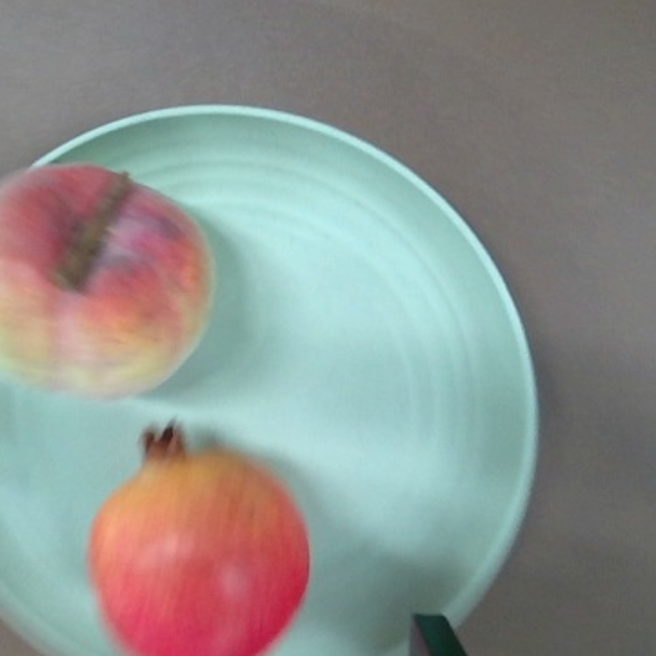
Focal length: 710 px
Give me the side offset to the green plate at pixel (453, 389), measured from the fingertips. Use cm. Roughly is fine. Right by 9 cm
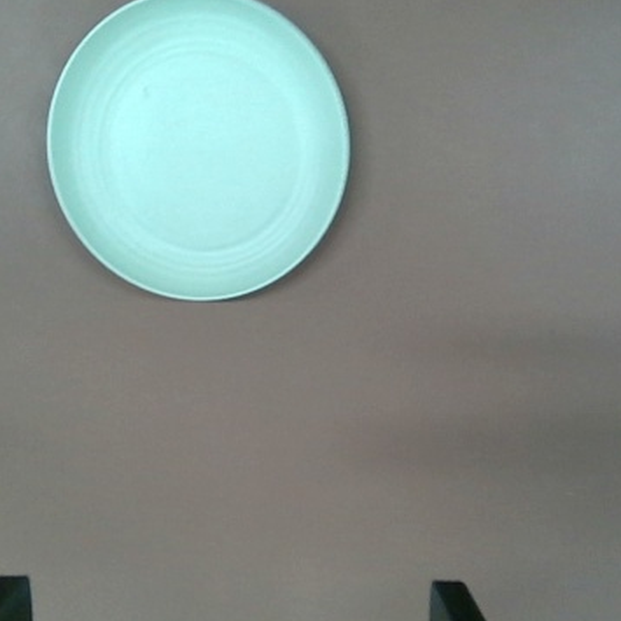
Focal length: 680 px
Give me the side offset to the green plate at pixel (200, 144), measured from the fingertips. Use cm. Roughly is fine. Left by 5 cm
